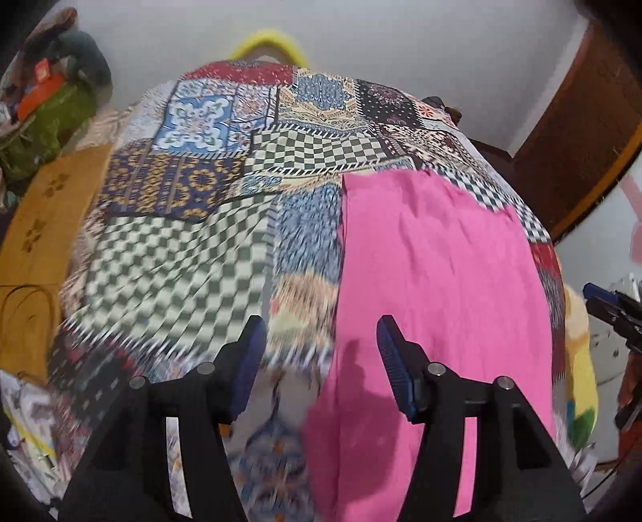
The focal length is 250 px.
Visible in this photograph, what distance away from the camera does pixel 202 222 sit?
1.011 feet

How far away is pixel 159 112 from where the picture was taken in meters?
0.333

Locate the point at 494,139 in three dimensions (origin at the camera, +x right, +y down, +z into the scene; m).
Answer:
(1.544, -1.064, 1.589)

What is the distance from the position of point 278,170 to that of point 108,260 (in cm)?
25.8

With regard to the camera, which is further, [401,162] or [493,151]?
[493,151]

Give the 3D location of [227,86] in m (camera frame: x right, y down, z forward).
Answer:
(-0.184, -0.340, 0.371)

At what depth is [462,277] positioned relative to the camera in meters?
0.189

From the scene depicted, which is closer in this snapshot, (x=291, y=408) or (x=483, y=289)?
(x=291, y=408)

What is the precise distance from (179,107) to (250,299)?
15.83 inches

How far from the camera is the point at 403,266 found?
0.636ft

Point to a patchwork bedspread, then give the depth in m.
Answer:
(180, 240), 0.289 m

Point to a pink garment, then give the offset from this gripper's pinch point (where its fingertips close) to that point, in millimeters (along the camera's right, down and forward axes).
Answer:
(433, 281), offset (93, -17, 57)

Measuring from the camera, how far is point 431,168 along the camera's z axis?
29.5 cm

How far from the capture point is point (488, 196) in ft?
0.968

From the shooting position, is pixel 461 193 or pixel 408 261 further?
pixel 461 193

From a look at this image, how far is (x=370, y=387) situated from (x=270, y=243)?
0.498 feet

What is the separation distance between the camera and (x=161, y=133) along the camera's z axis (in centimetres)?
32.6

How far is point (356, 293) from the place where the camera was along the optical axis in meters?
0.182

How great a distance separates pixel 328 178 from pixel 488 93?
1.854 m
